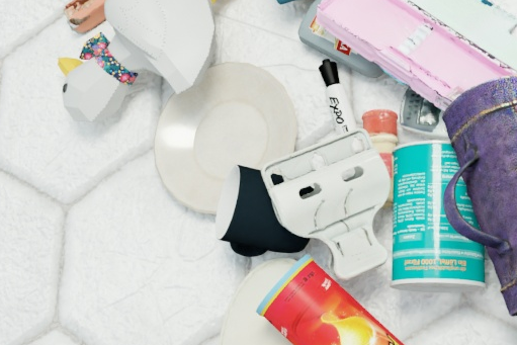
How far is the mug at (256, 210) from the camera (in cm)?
104.4
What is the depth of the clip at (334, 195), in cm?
97.6
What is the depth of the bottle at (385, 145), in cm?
104.6
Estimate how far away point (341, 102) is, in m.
1.08
